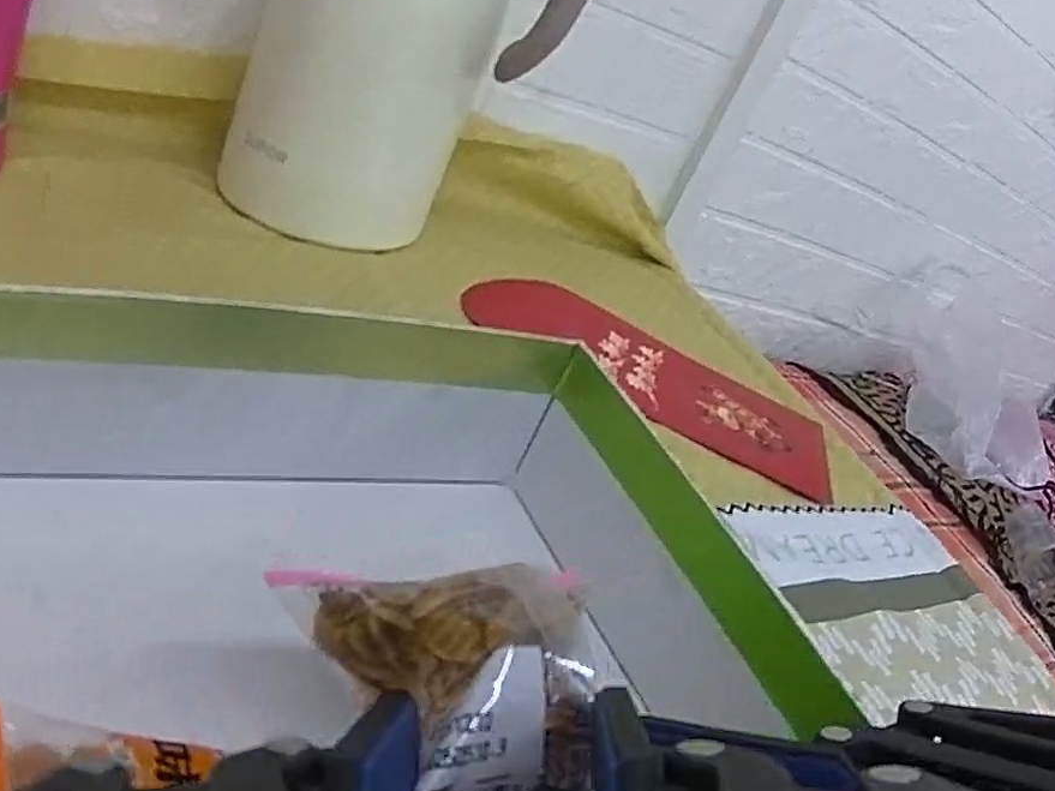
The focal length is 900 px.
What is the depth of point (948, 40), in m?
0.707
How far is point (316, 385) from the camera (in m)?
0.277
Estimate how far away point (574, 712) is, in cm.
13.6
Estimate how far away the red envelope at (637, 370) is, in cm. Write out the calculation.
True size ≈ 22.8 cm
Opposite edges: (476, 284), (830, 473)
Size in the image = √((830 − 476)² + (473 − 284)²) = 401 px
Depth = focal length × true size ÷ size in the image = 900 × 22.8 ÷ 401 = 51.2 cm
